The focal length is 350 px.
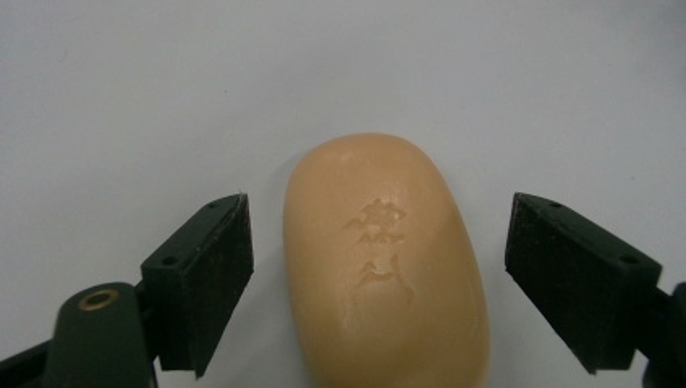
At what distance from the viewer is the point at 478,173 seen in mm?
139

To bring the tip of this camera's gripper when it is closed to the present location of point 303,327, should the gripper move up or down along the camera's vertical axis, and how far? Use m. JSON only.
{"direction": "down", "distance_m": 0.030}

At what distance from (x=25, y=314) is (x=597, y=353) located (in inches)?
6.45

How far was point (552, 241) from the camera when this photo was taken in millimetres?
78

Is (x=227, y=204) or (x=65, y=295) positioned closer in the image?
(x=227, y=204)

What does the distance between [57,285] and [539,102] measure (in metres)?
0.201

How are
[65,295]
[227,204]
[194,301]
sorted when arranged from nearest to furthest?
1. [194,301]
2. [227,204]
3. [65,295]

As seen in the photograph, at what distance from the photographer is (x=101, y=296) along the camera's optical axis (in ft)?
0.214

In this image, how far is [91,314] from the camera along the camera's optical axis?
5.9 centimetres

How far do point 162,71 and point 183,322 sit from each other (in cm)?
13.3

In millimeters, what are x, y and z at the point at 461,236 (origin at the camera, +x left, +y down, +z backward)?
(-36, 13, -107)

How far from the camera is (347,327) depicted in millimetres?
93

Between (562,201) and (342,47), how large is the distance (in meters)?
0.115

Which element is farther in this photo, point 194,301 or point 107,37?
point 107,37

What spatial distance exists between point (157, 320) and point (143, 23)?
6.39 inches

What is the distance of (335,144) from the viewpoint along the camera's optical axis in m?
0.122

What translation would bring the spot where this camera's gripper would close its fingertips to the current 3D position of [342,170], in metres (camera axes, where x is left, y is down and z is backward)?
(0.010, -0.015, 0.000)

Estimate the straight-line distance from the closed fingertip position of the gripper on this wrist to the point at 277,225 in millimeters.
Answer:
38

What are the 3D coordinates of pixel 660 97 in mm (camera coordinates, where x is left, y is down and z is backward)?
(-140, -43, -154)

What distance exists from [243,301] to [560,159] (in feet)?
0.439

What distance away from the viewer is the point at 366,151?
0.386ft

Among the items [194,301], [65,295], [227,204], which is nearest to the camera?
[194,301]

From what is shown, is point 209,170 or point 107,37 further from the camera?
point 107,37

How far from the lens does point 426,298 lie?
0.095 metres

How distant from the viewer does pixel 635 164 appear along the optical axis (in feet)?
0.462

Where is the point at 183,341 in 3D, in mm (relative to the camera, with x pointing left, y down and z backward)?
(31, 28, -67)

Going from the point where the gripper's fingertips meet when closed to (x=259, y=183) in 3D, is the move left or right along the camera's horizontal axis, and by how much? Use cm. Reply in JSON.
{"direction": "left", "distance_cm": 4.2}
